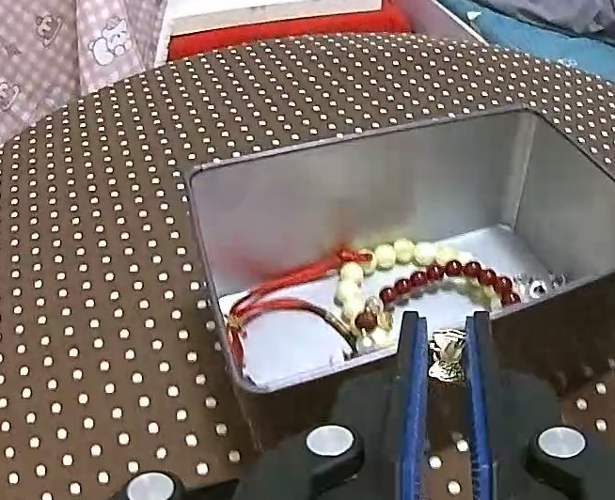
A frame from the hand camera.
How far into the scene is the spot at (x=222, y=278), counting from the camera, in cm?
Approximately 22.5cm.
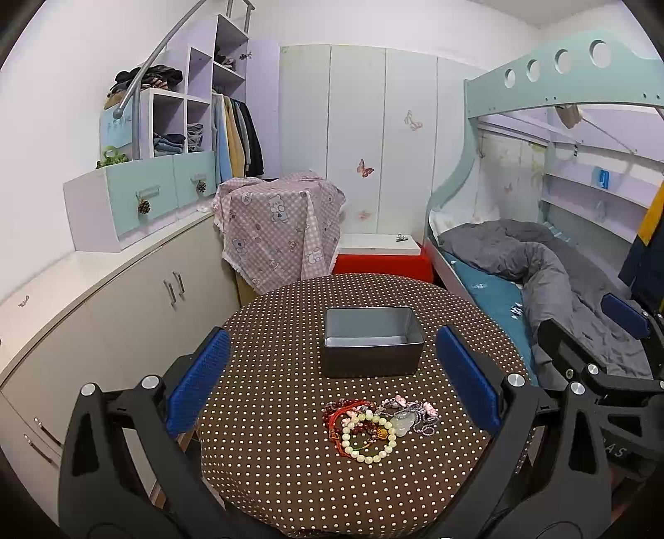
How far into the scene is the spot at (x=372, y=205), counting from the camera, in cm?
Approximately 183.1cm.
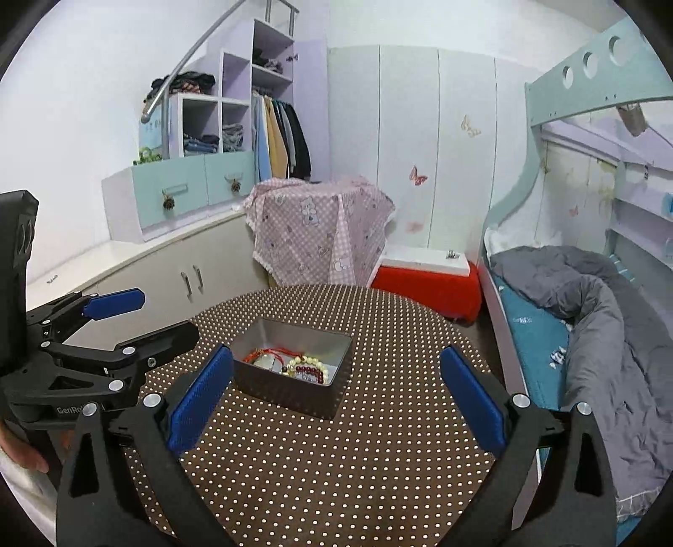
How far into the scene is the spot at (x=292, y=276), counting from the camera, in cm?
Approximately 126.1cm.
